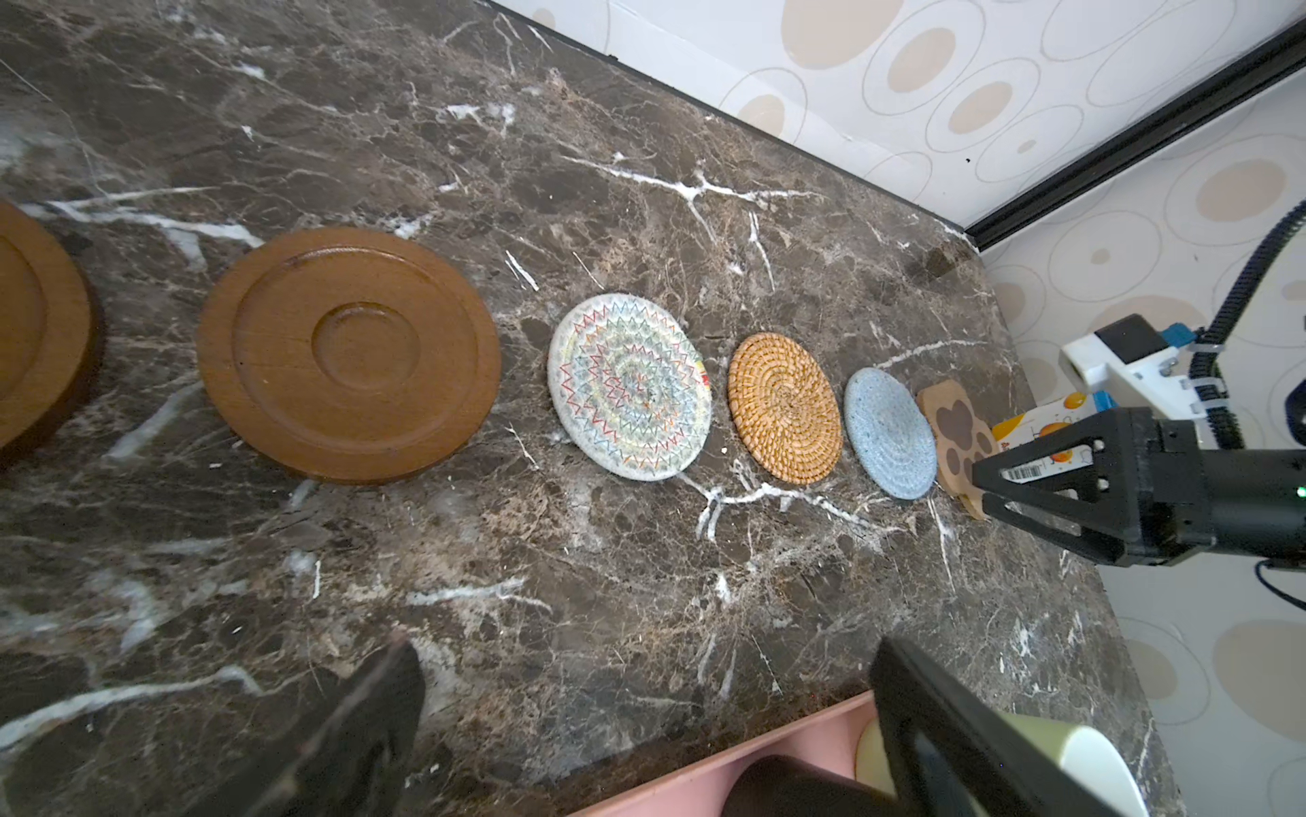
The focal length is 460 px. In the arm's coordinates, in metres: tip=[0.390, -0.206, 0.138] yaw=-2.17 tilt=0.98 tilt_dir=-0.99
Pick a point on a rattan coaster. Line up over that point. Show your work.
Rattan coaster: pixel (782, 395)
Going straight down, the gripper lands at: (494, 649)
Gap right in the picture ~ 0.181 m
Gap up in the picture ~ 0.147 m
Picture right, in the arm's axes = (cos(yaw), sin(yaw)) = (cos(-2.17), sin(-2.17)) = (-0.564, -0.826)
Picture up, in the arm's axes = (-sin(yaw), cos(yaw)) = (0.826, -0.564)
Move = gap right * picture right + gap up * picture up = 0.181 * (-0.564, -0.826) + 0.147 * (0.826, -0.564) = (0.019, -0.232) m
New position = tip + move = (0.390, -0.206) + (0.019, -0.232) = (0.409, -0.438) m
Length of the move = sqrt(0.019**2 + (-0.232)**2) = 0.233 m
Lined up to begin with (within 0.02 m)? 0.233 >= 0.02, so no
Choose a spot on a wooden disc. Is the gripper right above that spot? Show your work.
Wooden disc: pixel (347, 344)
Going straight down, the gripper lands at: (494, 649)
Gap right in the picture ~ -0.078 m
Gap up in the picture ~ 0.112 m
Picture right, in the arm's axes = (cos(yaw), sin(yaw)) = (cos(-2.17), sin(-2.17)) = (-0.564, -0.826)
Picture up, in the arm's axes = (-sin(yaw), cos(yaw)) = (0.826, -0.564)
Move = gap right * picture right + gap up * picture up = -0.078 * (-0.564, -0.826) + 0.112 * (0.826, -0.564) = (0.137, 0.001) m
New position = tip + move = (0.390, -0.206) + (0.137, 0.001) = (0.527, -0.205) m
Length of the move = sqrt(0.137**2 + 0.001**2) = 0.137 m
Lined up (within 0.02 m)? 0.137 >= 0.02, so no
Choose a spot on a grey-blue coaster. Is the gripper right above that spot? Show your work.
Grey-blue coaster: pixel (891, 435)
Going straight down, the gripper lands at: (494, 649)
Gap right in the picture ~ 0.298 m
Gap up in the picture ~ 0.140 m
Picture right, in the arm's axes = (cos(yaw), sin(yaw)) = (cos(-2.17), sin(-2.17)) = (-0.564, -0.826)
Picture up, in the arm's axes = (-sin(yaw), cos(yaw)) = (0.826, -0.564)
Move = gap right * picture right + gap up * picture up = 0.298 * (-0.564, -0.826) + 0.140 * (0.826, -0.564) = (-0.052, -0.325) m
New position = tip + move = (0.390, -0.206) + (-0.052, -0.325) = (0.338, -0.531) m
Length of the move = sqrt((-0.052)**2 + (-0.325)**2) = 0.329 m
Lined up (within 0.02 m)? 0.329 >= 0.02, so no
